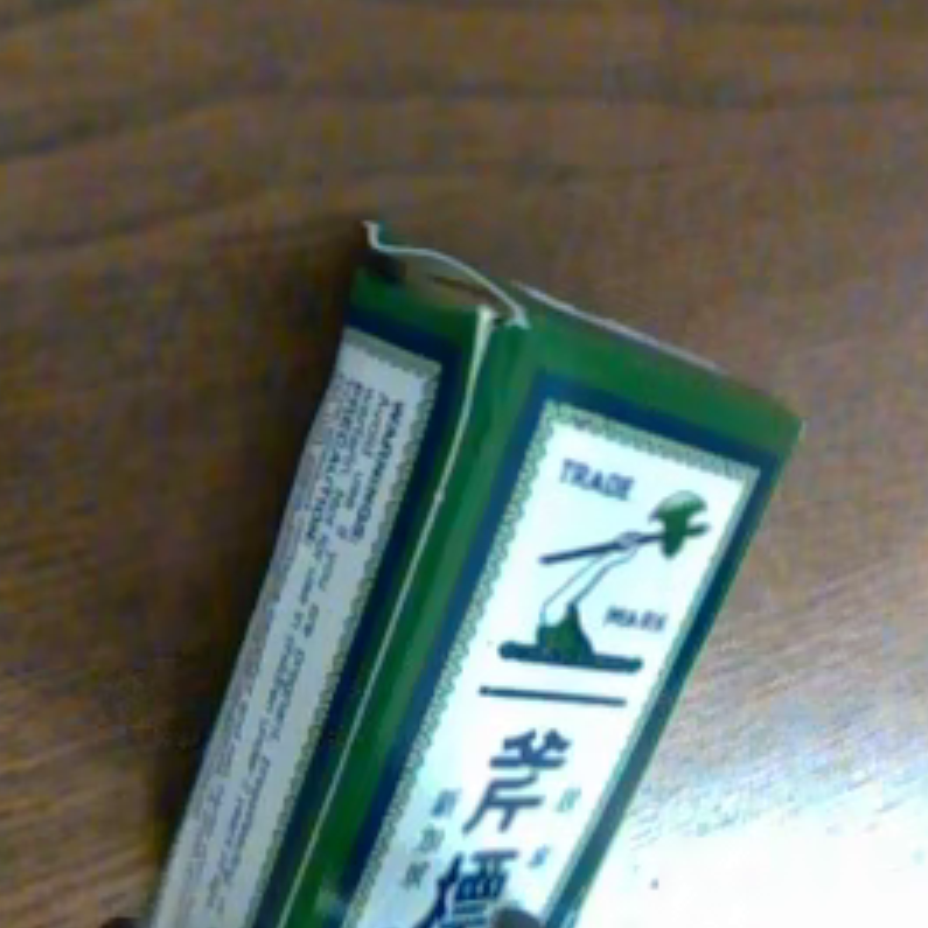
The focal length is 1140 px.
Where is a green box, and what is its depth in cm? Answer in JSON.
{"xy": [544, 460], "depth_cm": 7.8}
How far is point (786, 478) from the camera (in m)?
0.131
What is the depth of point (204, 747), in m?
0.104
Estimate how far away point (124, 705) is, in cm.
9.8
